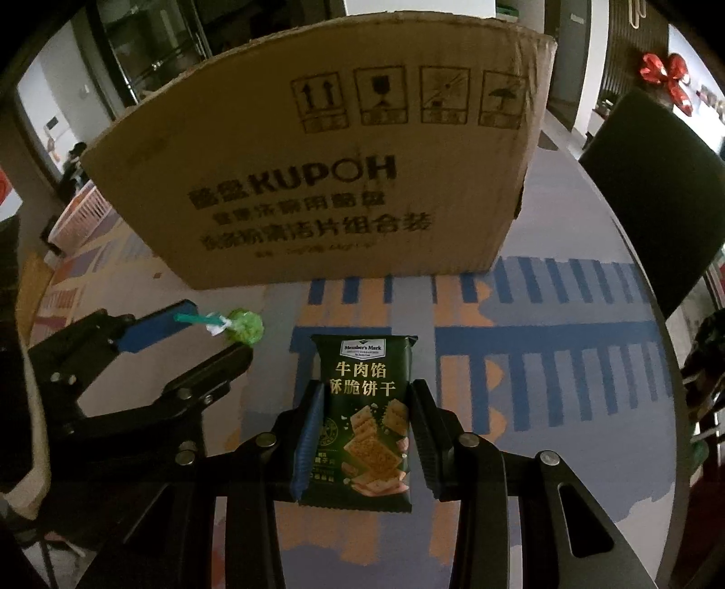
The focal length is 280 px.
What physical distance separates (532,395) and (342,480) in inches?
4.10

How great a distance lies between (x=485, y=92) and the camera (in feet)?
0.207

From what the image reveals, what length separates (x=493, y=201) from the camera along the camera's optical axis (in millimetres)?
108

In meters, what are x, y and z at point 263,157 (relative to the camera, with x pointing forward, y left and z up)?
(0.091, 0.040, 0.060)

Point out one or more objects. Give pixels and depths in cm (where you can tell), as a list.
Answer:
- dark green cracker packet [363,408]: 10.9 cm
- large cardboard box [326,177]: 10.2 cm
- dark chair [653,181]
- round table [567,363]: 12.9 cm
- pink-white basket [86,209]

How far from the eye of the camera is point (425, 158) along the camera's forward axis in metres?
0.092

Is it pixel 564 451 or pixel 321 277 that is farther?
pixel 321 277

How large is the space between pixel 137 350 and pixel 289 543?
0.388 feet

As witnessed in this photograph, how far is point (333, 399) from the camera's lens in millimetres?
112

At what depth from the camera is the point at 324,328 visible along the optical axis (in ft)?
0.530

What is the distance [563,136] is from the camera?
60.13 inches

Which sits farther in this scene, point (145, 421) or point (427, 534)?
point (427, 534)

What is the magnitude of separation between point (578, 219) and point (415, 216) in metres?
0.172

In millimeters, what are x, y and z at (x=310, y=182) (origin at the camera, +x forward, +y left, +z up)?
(105, 23, 53)

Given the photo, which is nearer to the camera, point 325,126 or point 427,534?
point 325,126

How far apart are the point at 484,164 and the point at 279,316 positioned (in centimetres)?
14.1

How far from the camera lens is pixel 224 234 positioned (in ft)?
0.435

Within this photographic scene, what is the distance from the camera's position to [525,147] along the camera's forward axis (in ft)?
0.260
